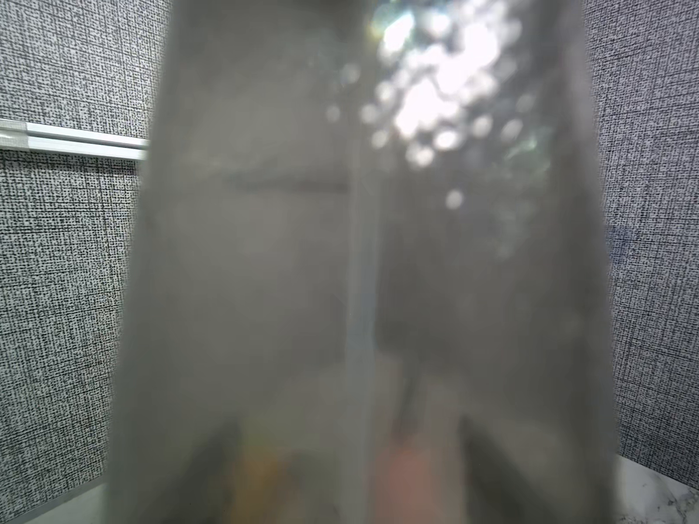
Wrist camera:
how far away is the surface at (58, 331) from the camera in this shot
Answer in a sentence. I'd estimate 15.5 inches.
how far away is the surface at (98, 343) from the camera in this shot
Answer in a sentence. I'd estimate 16.8 inches.
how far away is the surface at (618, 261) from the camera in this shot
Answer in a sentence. I'd estimate 20.7 inches.
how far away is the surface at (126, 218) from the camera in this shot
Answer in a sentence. I'd estimate 17.1 inches.
